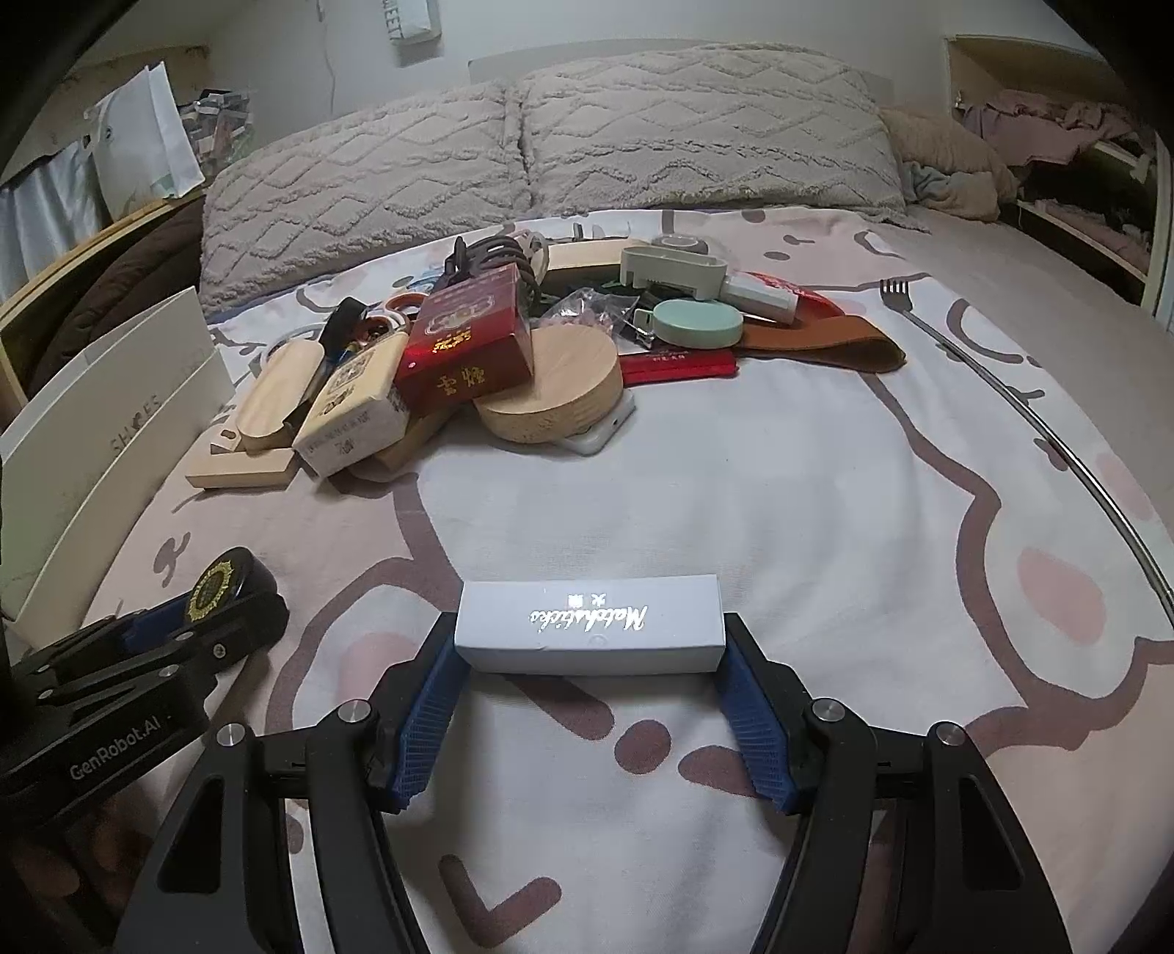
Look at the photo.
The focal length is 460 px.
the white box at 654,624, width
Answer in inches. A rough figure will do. 1
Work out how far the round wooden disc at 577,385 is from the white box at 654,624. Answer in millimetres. 109
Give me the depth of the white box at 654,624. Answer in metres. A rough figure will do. 0.10
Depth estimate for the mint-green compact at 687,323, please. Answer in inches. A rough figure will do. 8
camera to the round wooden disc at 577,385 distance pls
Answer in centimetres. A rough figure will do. 18
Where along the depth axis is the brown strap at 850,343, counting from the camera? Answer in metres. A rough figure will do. 0.20
